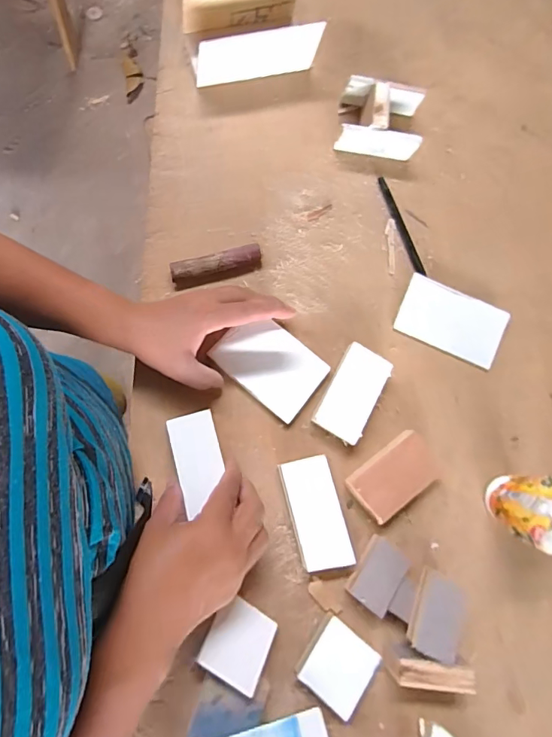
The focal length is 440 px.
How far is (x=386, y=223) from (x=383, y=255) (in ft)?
0.13

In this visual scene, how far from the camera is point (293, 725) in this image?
405 millimetres

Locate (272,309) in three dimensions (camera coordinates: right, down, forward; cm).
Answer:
(-0.8, -5.9, 40.1)

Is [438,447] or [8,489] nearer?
[8,489]

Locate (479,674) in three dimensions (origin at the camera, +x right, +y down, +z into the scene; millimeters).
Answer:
(161, 248, 464)

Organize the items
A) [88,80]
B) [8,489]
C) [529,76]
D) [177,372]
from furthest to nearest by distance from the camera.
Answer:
[88,80]
[529,76]
[177,372]
[8,489]

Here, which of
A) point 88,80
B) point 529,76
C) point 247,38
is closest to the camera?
point 247,38

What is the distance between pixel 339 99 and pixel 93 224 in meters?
0.87

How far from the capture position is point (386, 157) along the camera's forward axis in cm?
51.4

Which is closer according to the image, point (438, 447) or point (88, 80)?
point (438, 447)

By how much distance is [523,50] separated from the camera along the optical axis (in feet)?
1.85

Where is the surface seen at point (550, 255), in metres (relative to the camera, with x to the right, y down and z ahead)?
(0.288, -0.134, 0.533)

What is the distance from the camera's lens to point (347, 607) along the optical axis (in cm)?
44.6

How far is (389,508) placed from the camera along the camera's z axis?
45.0 centimetres

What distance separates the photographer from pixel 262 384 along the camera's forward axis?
449 millimetres

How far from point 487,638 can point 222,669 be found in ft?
0.77

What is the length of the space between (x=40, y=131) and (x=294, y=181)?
1.15 m

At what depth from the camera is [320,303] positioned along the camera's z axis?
1.579ft

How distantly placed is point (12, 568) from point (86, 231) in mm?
1113

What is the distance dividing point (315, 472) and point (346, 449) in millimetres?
45

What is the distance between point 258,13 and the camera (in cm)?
48.6

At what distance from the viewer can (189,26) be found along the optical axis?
470 mm

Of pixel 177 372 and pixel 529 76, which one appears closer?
pixel 177 372
